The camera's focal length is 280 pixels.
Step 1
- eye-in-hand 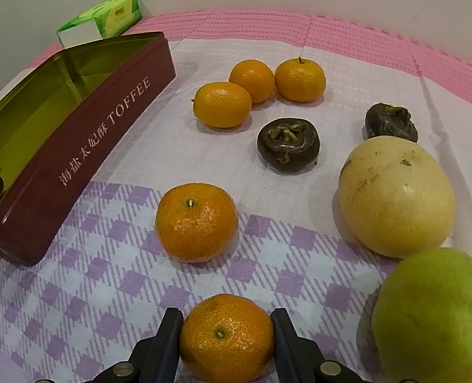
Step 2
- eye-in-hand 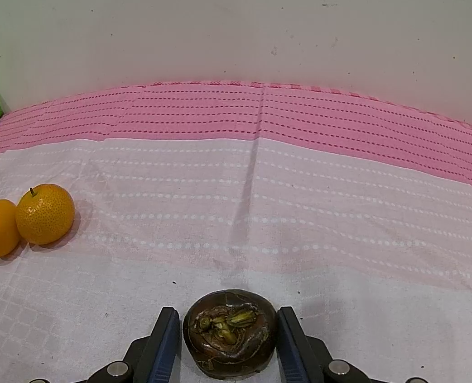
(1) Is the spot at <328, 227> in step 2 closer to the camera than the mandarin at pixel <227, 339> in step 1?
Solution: nope
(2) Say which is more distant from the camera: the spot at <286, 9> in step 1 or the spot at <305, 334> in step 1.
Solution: the spot at <286, 9> in step 1
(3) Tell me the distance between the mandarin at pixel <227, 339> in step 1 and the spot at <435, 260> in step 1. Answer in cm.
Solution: 8.1 centimeters
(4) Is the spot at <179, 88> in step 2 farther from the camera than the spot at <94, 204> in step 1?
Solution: yep
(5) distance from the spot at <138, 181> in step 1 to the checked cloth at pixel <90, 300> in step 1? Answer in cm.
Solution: 8.4 centimeters
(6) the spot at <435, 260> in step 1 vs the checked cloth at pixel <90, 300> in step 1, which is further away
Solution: the checked cloth at pixel <90, 300> in step 1
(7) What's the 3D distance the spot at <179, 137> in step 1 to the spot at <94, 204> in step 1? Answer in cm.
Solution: 7.8 centimeters
